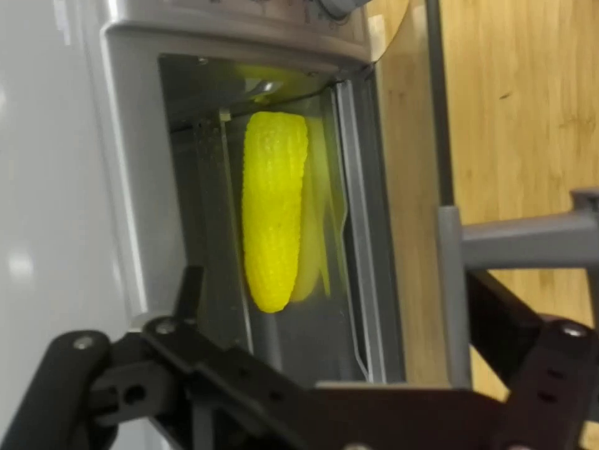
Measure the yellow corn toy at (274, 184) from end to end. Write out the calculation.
True size ≈ 15.8 cm
Endpoints: (269, 312), (277, 112)
Size in pixels = √((277 − 269)² + (312 − 112)²) = 200 px
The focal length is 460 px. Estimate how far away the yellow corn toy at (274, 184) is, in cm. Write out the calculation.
Depth = focal length × true size ÷ size in pixels = 460 × 15.8 ÷ 200 = 36.3 cm
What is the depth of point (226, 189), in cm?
38.2
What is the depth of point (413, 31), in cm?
34.5
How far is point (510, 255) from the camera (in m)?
0.128
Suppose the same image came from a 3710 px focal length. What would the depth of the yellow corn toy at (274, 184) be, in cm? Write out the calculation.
Depth = focal length × true size ÷ size in pixels = 3710 × 15.8 ÷ 200 = 293.1 cm
